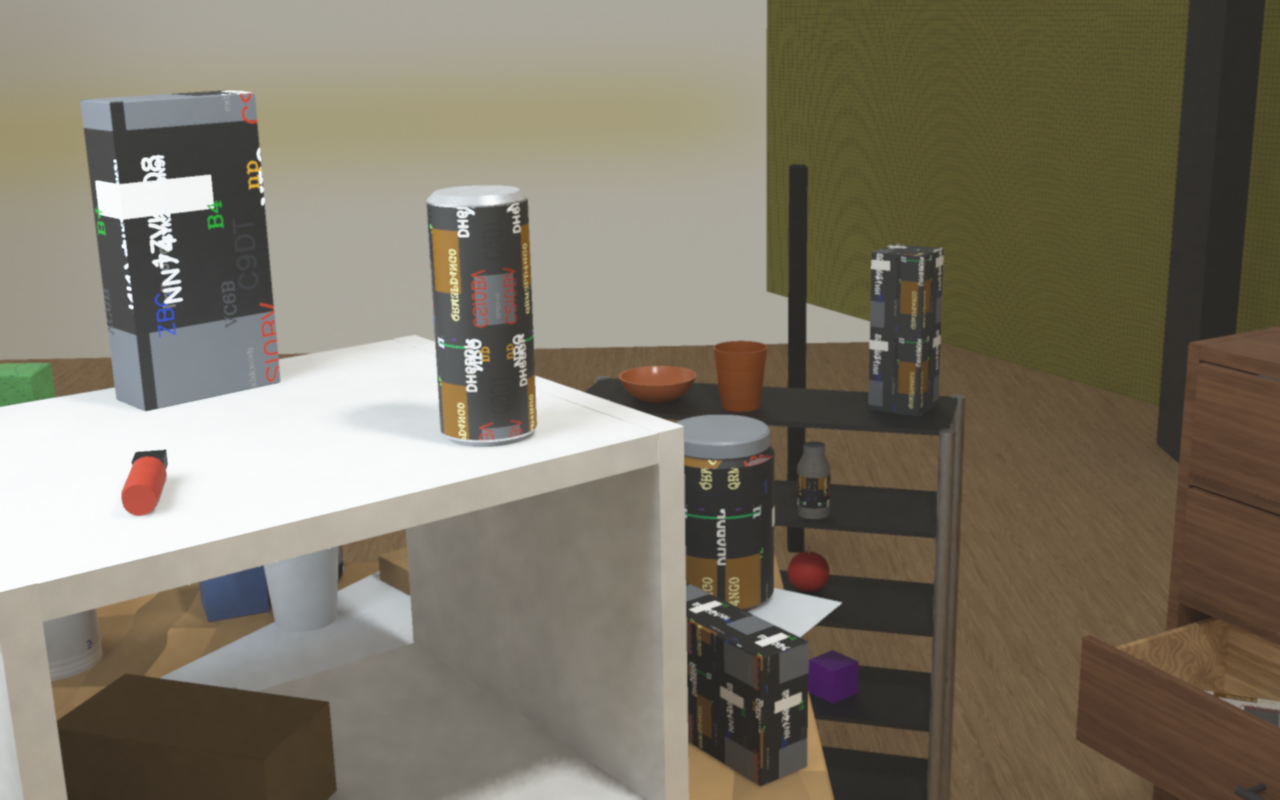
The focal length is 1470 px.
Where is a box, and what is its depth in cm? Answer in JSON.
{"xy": [196, 744], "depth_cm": 83.4}
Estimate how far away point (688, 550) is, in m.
1.17
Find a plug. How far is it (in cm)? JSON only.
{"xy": [145, 481], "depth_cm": 69.0}
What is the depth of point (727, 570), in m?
1.17
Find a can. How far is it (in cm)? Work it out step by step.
Position in the image: (482, 314)
Opposite edges: (476, 186), (491, 446)
Size in the image = √((491 - 476)² + (446 - 186)²) = 260 px
True size ≈ 13.7 cm
Depth = focal length × true size / size in the image = 1470 × 13.7 / 260 = 77.5 cm
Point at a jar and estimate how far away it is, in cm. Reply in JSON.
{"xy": [729, 508], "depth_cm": 115.4}
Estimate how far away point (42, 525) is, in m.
0.68
